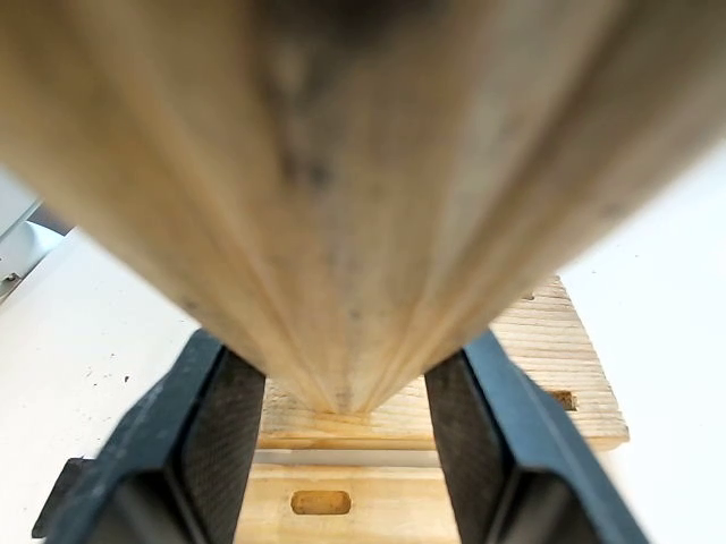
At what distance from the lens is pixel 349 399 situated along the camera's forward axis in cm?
8.8

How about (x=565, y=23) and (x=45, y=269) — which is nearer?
(x=565, y=23)

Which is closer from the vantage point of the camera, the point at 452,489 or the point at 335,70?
the point at 335,70

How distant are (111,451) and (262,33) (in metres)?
0.065

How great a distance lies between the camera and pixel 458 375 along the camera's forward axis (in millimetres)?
68

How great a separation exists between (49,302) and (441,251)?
0.284 meters

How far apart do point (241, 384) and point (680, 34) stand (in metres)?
0.084

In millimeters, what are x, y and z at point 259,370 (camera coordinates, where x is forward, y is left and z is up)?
(79, 23, -18)

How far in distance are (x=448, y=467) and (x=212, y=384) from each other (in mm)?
52

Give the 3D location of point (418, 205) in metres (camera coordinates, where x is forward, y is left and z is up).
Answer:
(0.044, -0.008, 0.011)

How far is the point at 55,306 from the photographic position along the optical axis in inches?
9.03

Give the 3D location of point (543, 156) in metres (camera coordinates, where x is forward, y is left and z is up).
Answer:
(0.041, -0.022, 0.016)

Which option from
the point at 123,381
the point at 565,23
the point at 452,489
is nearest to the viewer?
the point at 565,23

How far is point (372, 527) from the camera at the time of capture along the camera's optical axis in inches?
5.80

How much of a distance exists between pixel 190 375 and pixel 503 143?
0.064 meters

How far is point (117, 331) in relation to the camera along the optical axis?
224 millimetres

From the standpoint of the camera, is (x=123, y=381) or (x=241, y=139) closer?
(x=241, y=139)

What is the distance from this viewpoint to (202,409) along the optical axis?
6.1 centimetres

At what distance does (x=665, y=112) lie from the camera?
0.038 m

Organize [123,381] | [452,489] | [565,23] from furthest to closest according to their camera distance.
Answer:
[123,381] > [452,489] > [565,23]

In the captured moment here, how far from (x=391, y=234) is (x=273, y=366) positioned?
0.142 ft

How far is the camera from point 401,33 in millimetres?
32

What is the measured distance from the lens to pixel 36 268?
243mm
